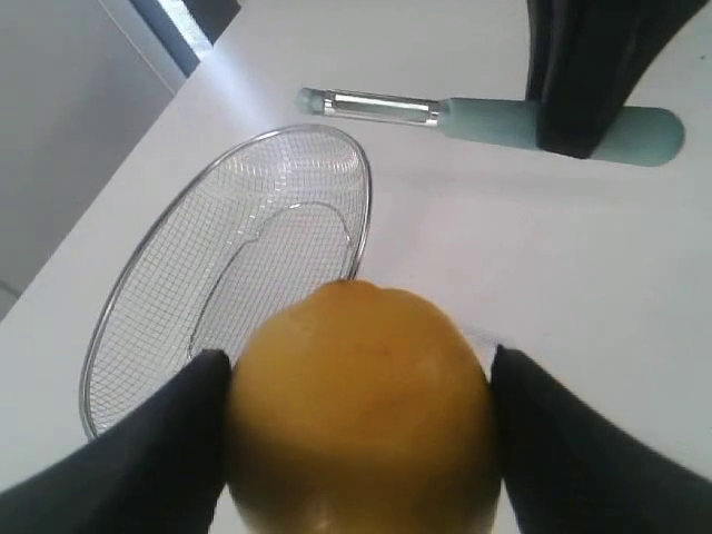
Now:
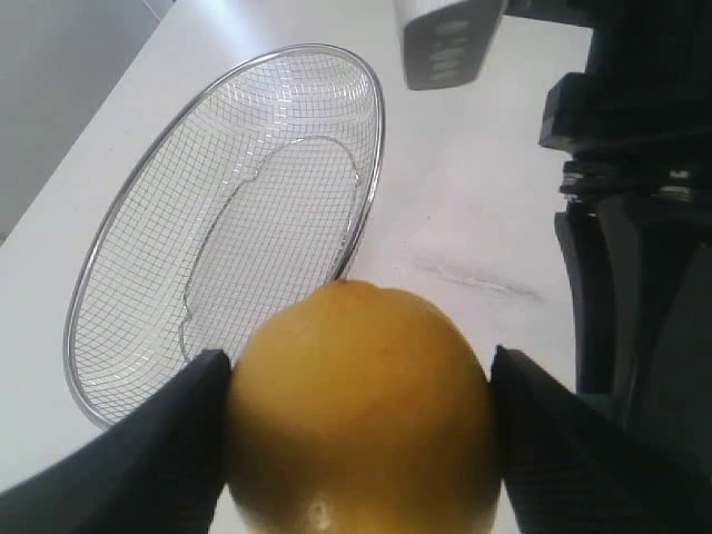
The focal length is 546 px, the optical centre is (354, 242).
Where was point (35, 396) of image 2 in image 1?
[44, 444]
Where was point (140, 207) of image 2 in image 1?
[152, 265]
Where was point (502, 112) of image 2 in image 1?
[476, 182]
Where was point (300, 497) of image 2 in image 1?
moved
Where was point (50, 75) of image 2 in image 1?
[66, 144]
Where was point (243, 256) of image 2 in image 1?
[244, 309]
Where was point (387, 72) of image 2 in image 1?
[376, 146]
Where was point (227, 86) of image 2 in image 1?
[234, 158]
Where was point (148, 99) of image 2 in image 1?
[160, 168]
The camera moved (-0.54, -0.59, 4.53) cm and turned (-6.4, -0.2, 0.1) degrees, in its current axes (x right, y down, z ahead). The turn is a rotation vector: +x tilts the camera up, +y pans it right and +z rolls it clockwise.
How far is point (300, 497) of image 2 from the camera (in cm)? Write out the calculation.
Match in image 1: it moved, so can't triangulate
Depth: about 8.7 cm
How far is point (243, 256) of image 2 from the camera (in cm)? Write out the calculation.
Match in image 1: (244, 309)
Lens distortion: small
Without the rotation = (244, 309) rotated by (6.4, 0.2, -0.1) degrees = (247, 248)
Parallax in y = 248 - 256 = -8 px, too small to triangulate
Depth: about 41.9 cm
